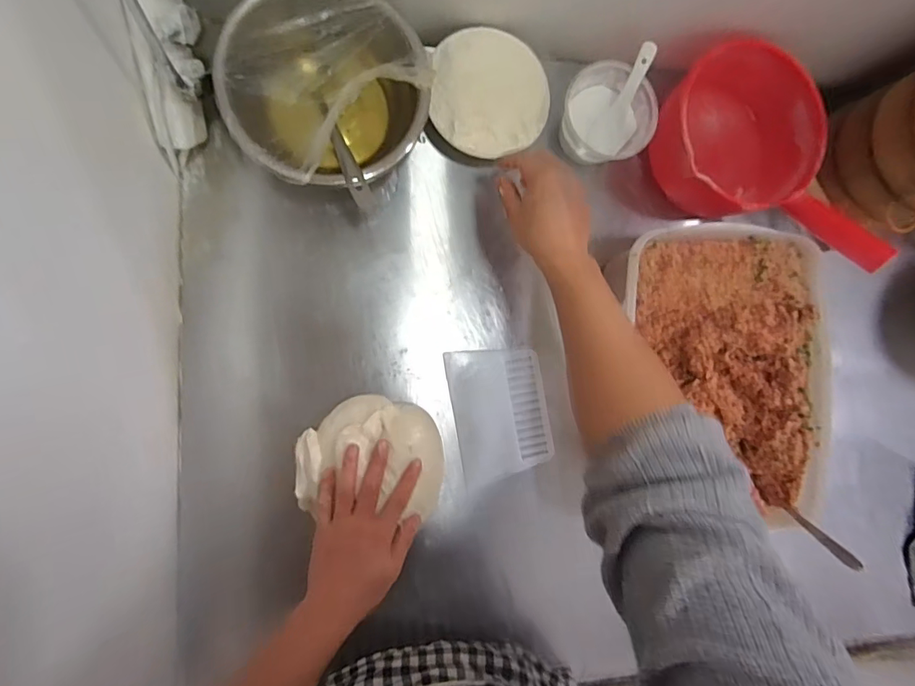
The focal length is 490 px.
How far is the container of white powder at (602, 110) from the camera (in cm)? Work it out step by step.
Opposite edges: (656, 44), (570, 158)
Physical span ≈ 18.1 cm
Apparent span = √((656 − 570)² + (158 − 44)²) = 143 px
Depth = focal length × physical span ÷ apparent span = 490 × 18.1 ÷ 143 = 62.0 cm
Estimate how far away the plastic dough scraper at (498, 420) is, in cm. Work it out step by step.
Opposite edges: (452, 351), (477, 492)
Physical span ≈ 19.0 cm
Apparent span = √((477 − 452)² + (492 − 351)²) = 143 px
Depth = focal length × physical span ÷ apparent span = 490 × 19.0 ÷ 143 = 65.1 cm
